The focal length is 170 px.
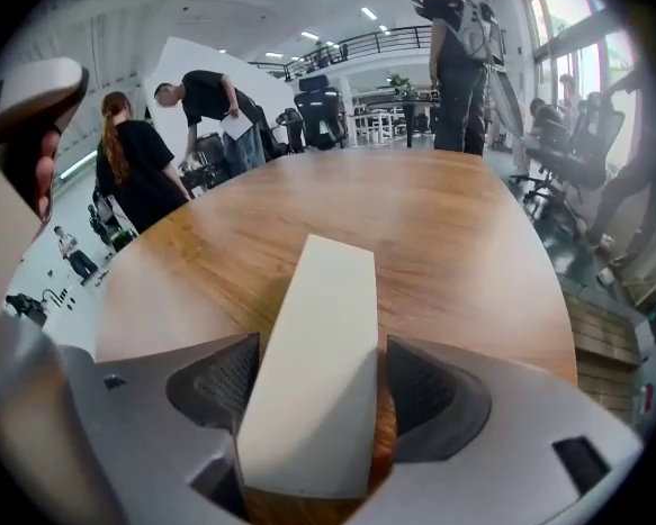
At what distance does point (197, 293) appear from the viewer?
0.189 metres

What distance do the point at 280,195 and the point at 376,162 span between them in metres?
0.313

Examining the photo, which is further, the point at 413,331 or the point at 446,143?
the point at 446,143

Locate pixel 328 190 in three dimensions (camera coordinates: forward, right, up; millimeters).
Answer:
(354, 1, 158)

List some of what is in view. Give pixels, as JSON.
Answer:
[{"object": "cream block", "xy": [316, 332]}]

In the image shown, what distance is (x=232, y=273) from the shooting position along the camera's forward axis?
0.207 m

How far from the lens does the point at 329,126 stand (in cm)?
168.5

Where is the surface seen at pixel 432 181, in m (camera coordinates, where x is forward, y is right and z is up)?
(0.314, 0.227, 0.172)

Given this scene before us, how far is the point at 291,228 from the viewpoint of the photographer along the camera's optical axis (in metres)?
0.262

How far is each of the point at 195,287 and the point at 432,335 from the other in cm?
27.9

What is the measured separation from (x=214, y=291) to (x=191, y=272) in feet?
0.274

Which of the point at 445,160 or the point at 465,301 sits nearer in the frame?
the point at 465,301

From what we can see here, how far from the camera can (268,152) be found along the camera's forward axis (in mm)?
1726

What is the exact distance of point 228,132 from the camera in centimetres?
113.6

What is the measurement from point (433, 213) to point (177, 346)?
0.375 m

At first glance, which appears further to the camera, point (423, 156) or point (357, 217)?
point (423, 156)

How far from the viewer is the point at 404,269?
16.8 centimetres

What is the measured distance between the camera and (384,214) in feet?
0.815
